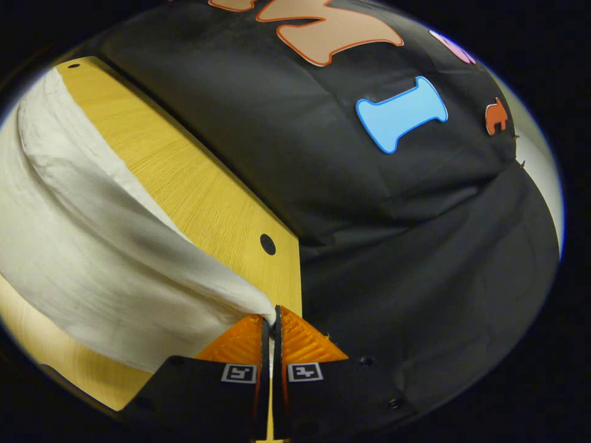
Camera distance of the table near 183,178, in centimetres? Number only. 30
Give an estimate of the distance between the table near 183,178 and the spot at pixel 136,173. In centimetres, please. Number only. 10
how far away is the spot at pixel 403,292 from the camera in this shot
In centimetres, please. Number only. 59
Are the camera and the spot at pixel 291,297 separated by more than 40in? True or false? false
